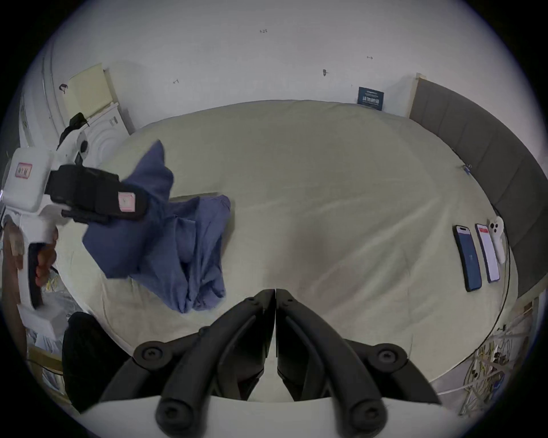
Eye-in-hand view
the spot at column 288, row 257 depth - 8.6 in.
the spot at column 275, row 220 ↔ the spot at column 265, row 144 distance - 9.9 in.
the spot at column 411, row 261 depth value - 7.4 in.
closer to viewer the spot at column 286, row 204 vs the spot at column 287, row 157 - The spot at column 286, row 204.
the spot at column 325, row 217/the spot at column 265, row 144 farther from lens - The spot at column 265, row 144.
